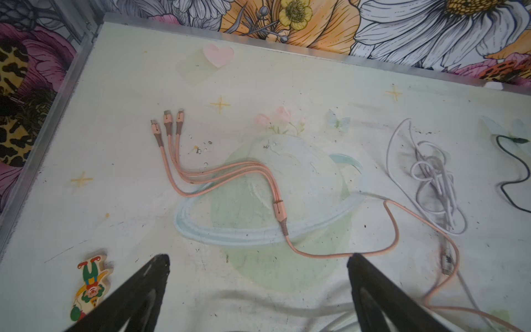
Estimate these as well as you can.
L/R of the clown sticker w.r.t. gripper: left
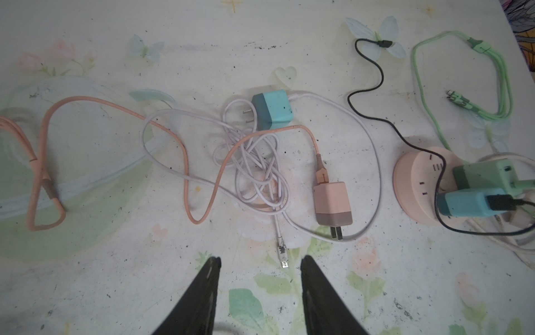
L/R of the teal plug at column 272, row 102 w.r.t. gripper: right
